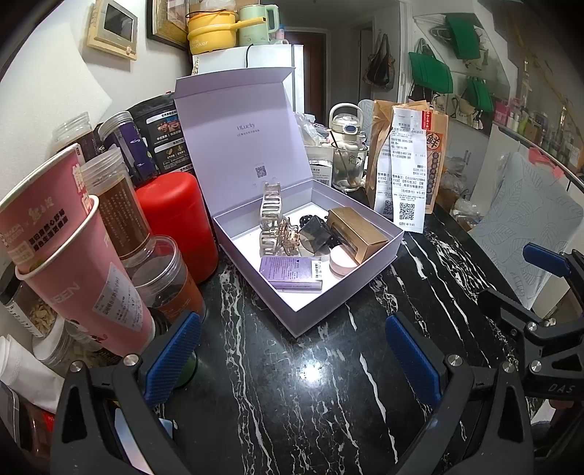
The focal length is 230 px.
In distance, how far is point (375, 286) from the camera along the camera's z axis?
1.036 feet

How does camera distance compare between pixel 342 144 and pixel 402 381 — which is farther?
pixel 342 144

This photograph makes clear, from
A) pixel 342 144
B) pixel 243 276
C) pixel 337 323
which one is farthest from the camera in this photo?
pixel 342 144

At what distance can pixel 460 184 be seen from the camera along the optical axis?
149.4 centimetres

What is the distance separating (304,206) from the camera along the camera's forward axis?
0.470 metres

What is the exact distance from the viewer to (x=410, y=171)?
0.374 m

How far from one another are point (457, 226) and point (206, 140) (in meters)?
0.564

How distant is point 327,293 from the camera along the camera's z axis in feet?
0.811

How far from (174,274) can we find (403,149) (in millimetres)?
432

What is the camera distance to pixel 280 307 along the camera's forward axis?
256mm

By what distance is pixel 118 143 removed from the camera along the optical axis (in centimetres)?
21.2

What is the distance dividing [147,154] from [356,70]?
334.9 centimetres

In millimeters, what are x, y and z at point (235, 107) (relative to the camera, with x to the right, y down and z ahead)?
(-100, -250, 336)

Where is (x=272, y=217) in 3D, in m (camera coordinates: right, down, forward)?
(-0.030, -0.049, 0.360)

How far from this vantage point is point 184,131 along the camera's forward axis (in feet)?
0.983

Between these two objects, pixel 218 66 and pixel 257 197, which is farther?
pixel 218 66

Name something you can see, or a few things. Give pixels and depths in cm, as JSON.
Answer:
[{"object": "small gold hair clip", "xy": [286, 233], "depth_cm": 35.0}, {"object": "tall pale hair clip", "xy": [270, 215], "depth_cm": 36.0}]

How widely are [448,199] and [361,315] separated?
1.803 metres
